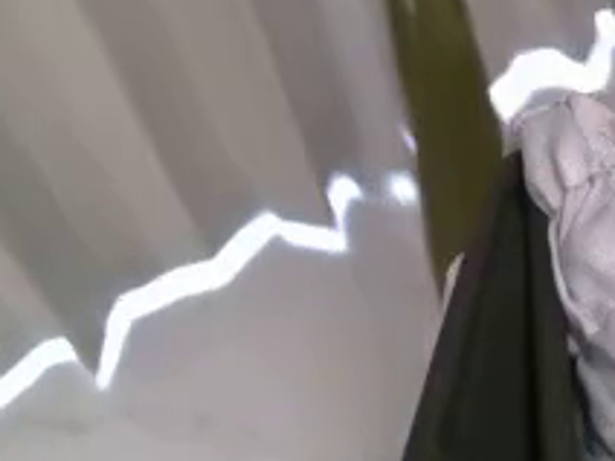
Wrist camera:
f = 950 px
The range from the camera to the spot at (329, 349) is 4.7 feet.
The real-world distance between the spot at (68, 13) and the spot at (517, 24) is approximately 2.6 feet.
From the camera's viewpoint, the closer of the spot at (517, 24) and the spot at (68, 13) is the spot at (68, 13).
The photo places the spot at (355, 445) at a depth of 4.3 feet.
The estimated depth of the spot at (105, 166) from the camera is 4.7 feet.
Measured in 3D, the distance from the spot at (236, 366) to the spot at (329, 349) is 0.5 feet.
